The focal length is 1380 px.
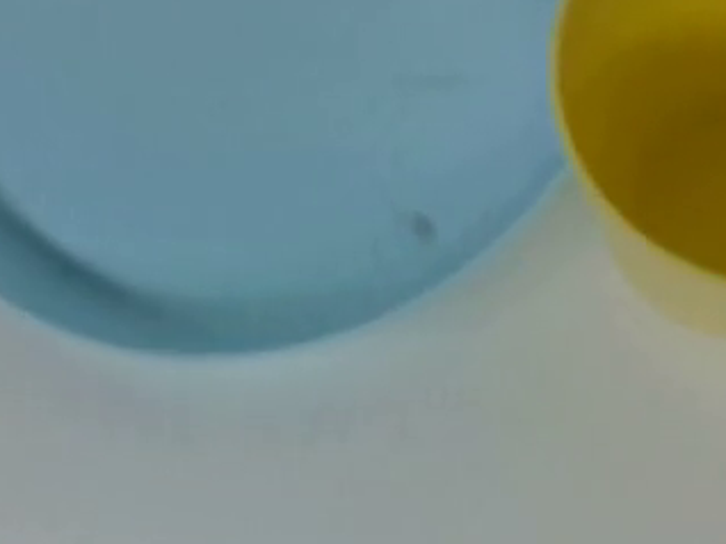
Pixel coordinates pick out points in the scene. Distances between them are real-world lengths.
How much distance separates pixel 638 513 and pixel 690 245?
0.056m

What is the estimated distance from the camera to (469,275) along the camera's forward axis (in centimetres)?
29.5

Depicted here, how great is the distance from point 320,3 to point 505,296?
0.257ft

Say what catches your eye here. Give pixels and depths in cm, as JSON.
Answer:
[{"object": "plate", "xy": [224, 58], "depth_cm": 31.3}]

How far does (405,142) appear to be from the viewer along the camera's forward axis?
30.4 cm

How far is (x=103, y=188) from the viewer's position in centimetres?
31.1

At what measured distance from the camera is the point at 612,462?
0.923 ft

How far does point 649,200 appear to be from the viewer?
29.4 cm

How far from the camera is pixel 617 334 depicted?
28.7 centimetres

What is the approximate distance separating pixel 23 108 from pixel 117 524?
0.100 m

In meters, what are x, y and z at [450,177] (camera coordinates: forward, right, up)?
(0.301, 0.019, 0.020)

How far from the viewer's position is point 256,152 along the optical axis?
30.8 centimetres

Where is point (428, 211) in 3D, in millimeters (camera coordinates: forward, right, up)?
(300, 14, 13)

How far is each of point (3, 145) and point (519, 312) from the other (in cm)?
12.4

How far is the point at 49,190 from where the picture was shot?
12.31 inches
